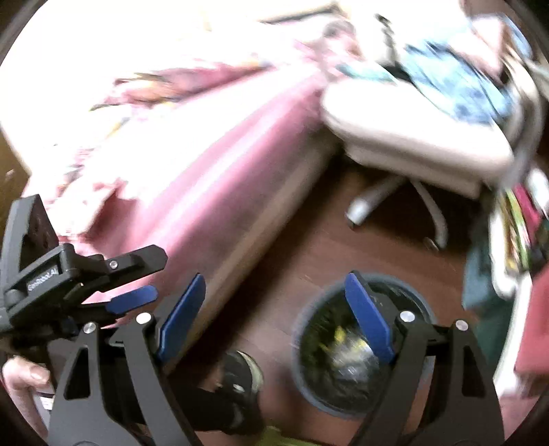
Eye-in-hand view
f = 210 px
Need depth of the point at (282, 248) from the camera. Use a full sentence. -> The point at (282, 248) lies at roughly 79.0 centimeters from the camera.
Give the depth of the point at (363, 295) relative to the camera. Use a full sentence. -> The point at (363, 295) appears at a camera distance of 9.1 centimeters.
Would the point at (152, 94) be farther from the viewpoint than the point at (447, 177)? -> Yes.
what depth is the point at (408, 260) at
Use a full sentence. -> The camera is separated from the point at (408, 260) by 63.4 centimeters.
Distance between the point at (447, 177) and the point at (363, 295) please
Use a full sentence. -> The point at (447, 177) and the point at (363, 295) sit about 46.2 centimeters from each other.
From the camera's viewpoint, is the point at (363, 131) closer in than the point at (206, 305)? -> Yes.
